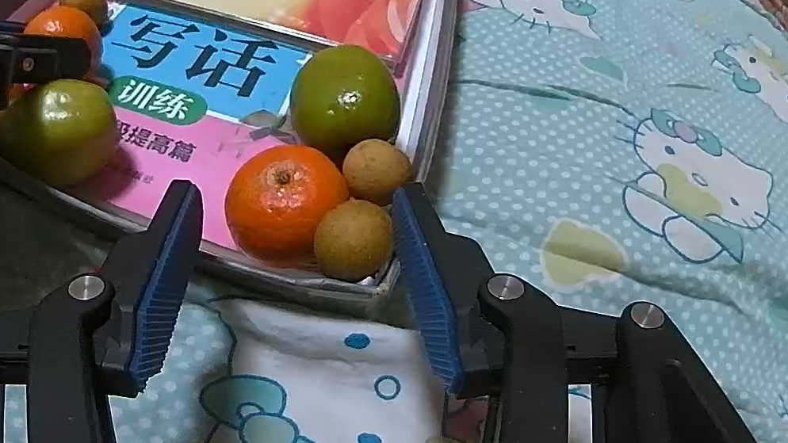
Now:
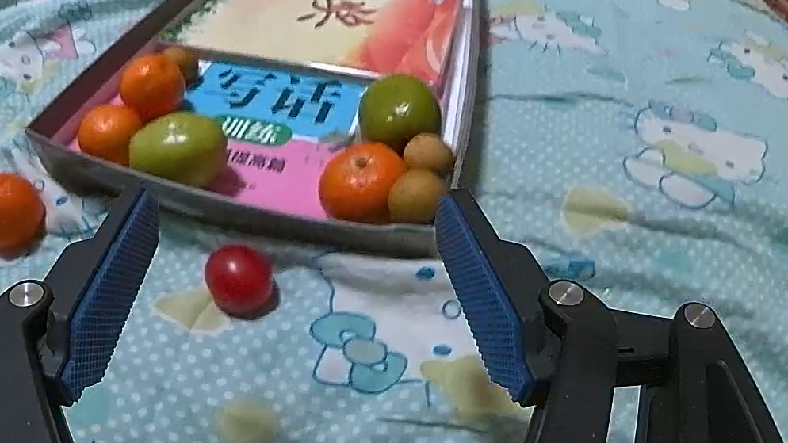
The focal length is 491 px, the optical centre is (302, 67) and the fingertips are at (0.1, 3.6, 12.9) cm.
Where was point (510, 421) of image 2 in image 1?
out of view
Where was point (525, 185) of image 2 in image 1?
[500, 210]
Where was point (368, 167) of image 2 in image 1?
[292, 185]
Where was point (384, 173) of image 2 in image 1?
[314, 196]
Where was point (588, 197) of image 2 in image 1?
[577, 237]
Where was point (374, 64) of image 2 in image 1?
[321, 24]
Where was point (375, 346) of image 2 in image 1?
[283, 426]
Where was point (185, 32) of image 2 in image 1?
out of view
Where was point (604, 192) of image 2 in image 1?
[597, 232]
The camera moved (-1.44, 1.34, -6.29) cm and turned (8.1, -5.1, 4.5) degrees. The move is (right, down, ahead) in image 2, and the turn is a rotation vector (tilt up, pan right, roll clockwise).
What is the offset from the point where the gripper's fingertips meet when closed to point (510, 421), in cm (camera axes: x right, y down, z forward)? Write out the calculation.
Same point in image 1: out of view, so can't triangulate
Estimated depth ≈ 12.1 cm
Right of the camera ≈ 7.0 cm
Down from the camera ≈ 11.8 cm
From the fingertips = (right, down, depth) − fingertips = (7.0, 11.8, 12.1) − (0.1, 3.6, 12.9) = (6.9, 8.2, -0.8) cm
Between the fingers? no
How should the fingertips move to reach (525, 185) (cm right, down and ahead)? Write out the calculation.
Same point in image 1: (500, 210)
Lens distortion: large, but it mostly cancels out here
With the camera's turn undone = (500, 210) rotated by (-8.1, 5.1, -4.5) degrees = (580, 278)
Shift in y = 278 − 185 = 93 px
Pixels from centre = 278 − 67 = 211 px
Depth = (focal length × move down − pixels from centre × move ahead) / shift = (491 × 1.34 − 211 × (-6.29)) / 93 = (657.94 − (-1327.19)) / 93 = 1985.13 / 93 = 21.3 cm
Right of the camera ≈ 10.7 cm
Down from the camera ≈ 5.7 cm
From the fingertips = (right, down, depth) − fingertips = (10.7, 5.7, 21.3) − (0.1, 3.6, 12.9) = (10.6, 2.1, 8.4) cm
Between the fingers? no
